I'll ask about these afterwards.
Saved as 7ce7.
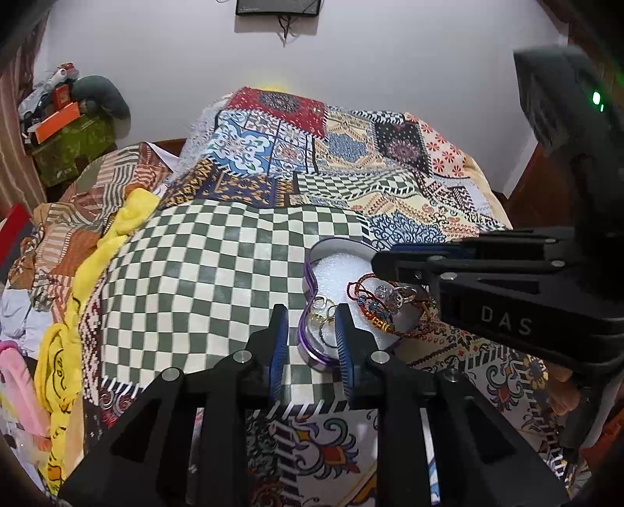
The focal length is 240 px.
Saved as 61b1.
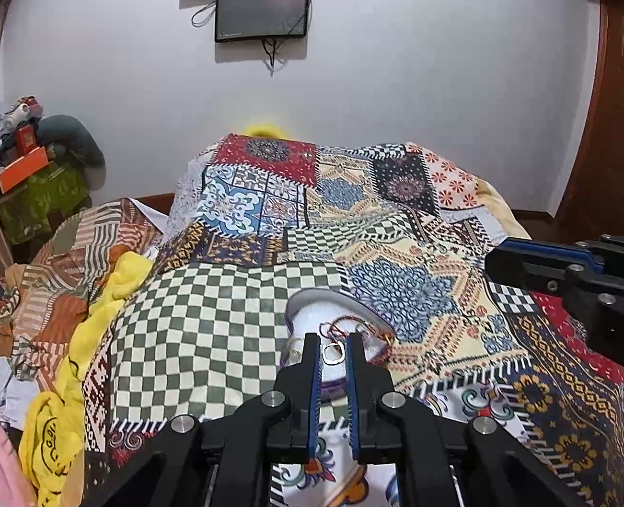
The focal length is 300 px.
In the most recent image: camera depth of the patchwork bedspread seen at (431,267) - 14 in
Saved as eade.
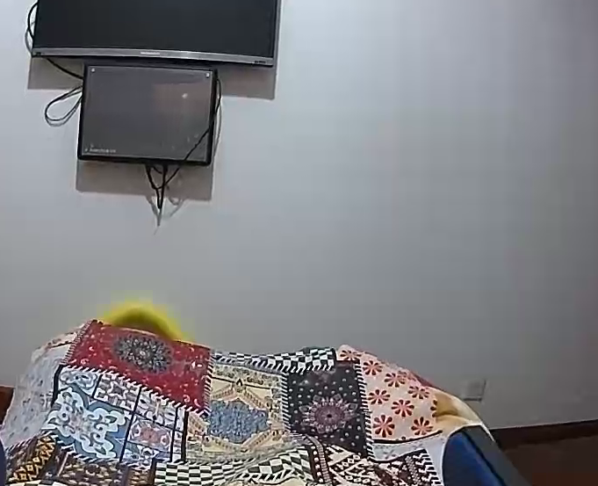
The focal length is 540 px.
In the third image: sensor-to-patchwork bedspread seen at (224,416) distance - 34 in
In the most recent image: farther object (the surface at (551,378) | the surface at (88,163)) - the surface at (551,378)
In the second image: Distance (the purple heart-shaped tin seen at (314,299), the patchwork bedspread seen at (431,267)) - 7 in
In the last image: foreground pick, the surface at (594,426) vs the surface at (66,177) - the surface at (66,177)
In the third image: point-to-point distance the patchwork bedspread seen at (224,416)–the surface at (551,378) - 65 in
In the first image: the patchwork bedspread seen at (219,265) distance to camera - 7 in
